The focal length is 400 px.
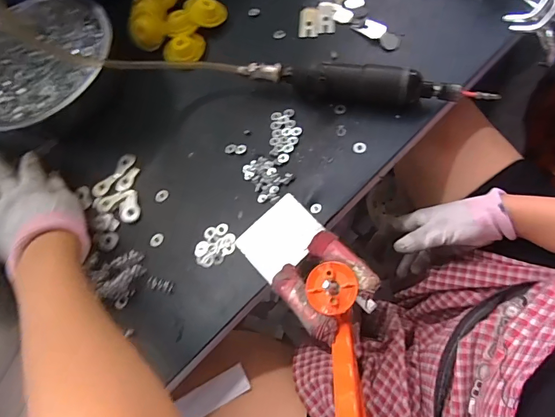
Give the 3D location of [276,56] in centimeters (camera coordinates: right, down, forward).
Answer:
(0.0, -19.4, 49.2)

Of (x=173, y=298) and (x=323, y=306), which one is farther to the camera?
(x=173, y=298)

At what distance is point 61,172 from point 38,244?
0.462 ft

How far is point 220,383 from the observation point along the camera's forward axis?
1.444 ft

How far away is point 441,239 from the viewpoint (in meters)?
0.431

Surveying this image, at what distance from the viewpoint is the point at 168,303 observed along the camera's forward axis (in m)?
0.416

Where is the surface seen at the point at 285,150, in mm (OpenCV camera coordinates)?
(10, -65, 436)

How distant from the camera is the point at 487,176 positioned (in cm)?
47.8

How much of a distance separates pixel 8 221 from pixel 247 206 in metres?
0.228

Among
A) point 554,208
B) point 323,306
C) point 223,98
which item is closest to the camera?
point 323,306

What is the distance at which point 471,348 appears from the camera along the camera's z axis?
36.5 centimetres

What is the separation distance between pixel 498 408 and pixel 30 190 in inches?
17.06

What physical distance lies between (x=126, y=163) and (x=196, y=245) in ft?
0.455

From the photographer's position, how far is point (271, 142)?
443mm

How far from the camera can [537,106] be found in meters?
0.818

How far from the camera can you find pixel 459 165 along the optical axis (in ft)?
1.595

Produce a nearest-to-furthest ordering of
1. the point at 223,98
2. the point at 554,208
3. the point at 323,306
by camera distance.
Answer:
the point at 323,306 < the point at 554,208 < the point at 223,98

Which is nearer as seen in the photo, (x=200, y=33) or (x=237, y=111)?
(x=237, y=111)

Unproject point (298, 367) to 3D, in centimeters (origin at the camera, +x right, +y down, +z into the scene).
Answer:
(2.5, 17.4, 45.7)

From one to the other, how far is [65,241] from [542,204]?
0.472m

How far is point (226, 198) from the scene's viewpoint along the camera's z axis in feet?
1.434

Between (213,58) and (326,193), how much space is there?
250 mm

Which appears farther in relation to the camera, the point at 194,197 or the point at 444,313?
the point at 444,313
